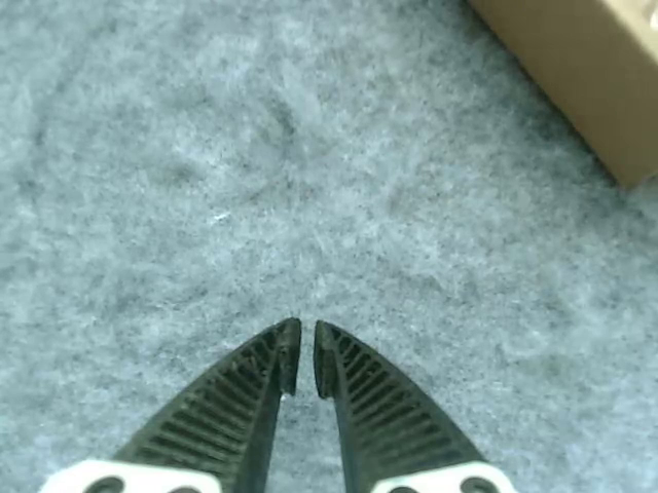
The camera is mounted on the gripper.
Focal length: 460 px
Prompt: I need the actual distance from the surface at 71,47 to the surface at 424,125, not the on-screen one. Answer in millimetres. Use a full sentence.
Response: The distance from the surface at 71,47 to the surface at 424,125 is 122 mm.

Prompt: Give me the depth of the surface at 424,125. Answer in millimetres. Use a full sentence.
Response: The surface at 424,125 has a depth from the camera of 149 mm.

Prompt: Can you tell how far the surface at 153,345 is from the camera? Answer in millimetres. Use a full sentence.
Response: The scene depth at the surface at 153,345 is 142 mm.

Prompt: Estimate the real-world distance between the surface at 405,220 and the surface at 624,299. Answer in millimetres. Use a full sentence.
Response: Between the surface at 405,220 and the surface at 624,299, the distance is 68 mm.

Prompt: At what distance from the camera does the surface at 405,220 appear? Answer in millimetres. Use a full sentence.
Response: The camera's distance to the surface at 405,220 comes out to 144 mm.

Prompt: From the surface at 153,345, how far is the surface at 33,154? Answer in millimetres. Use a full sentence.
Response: Taking depth into account, the surface at 153,345 and the surface at 33,154 are 76 mm apart.

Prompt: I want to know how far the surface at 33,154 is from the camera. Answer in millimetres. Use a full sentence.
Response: The picture puts the surface at 33,154 at a depth of 153 mm.

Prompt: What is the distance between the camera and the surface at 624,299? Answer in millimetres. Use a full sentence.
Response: The depth of the surface at 624,299 is 138 mm.

